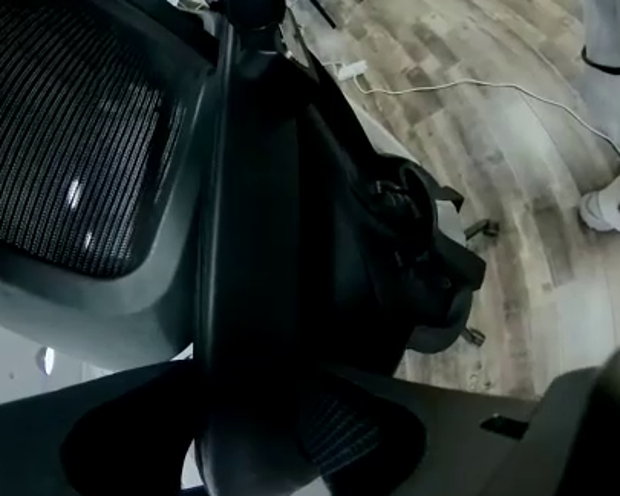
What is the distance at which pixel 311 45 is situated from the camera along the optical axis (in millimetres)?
1736

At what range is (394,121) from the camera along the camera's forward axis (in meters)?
1.152

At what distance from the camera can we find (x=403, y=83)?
1112mm

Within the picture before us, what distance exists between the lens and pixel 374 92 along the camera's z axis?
4.096ft

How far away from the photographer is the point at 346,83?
1402mm

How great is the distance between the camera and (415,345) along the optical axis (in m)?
0.446

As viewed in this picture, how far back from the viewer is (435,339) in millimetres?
458

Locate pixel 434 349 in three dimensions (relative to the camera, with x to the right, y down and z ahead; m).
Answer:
(0.270, 0.211, 0.466)

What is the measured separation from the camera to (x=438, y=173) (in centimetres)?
98.3

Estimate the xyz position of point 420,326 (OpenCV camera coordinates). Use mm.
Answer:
(215, 147, 433)

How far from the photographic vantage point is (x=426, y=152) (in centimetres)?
102.6
